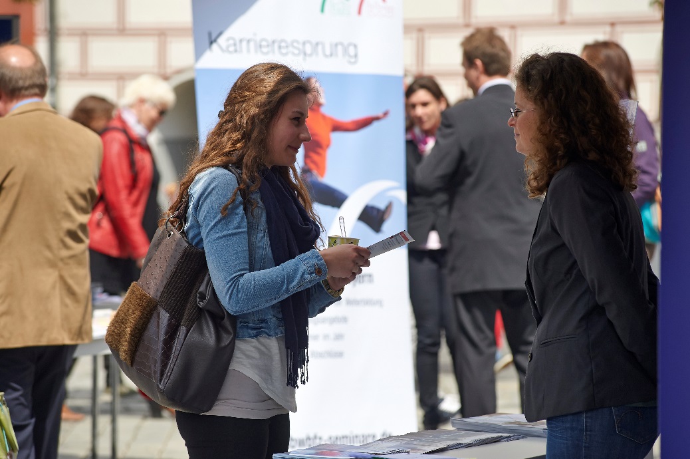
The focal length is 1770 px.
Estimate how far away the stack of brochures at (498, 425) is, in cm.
503.9
